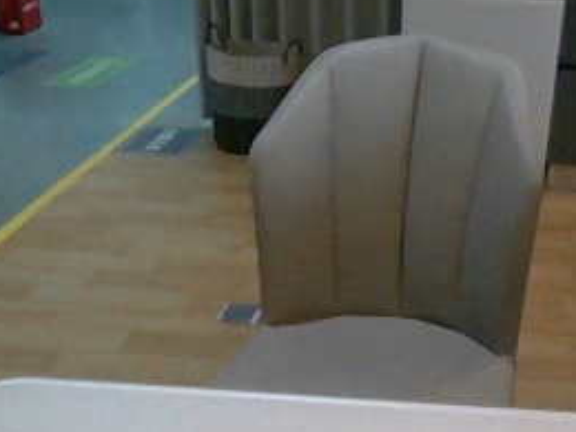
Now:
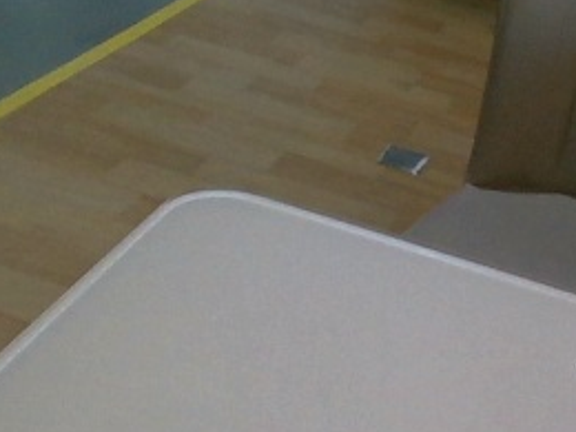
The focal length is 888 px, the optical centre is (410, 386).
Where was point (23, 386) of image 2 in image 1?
out of view
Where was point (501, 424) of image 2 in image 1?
out of view
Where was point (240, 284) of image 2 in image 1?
out of view
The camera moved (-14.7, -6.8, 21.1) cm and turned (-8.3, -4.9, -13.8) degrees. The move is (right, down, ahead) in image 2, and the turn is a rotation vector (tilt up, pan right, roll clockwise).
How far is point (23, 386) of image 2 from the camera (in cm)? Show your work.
Match in image 1: out of view, so can't triangulate
Estimated depth ~ 43.8 cm
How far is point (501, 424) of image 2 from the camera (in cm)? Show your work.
Match in image 1: out of view, so can't triangulate
Estimated depth ~ 48.1 cm
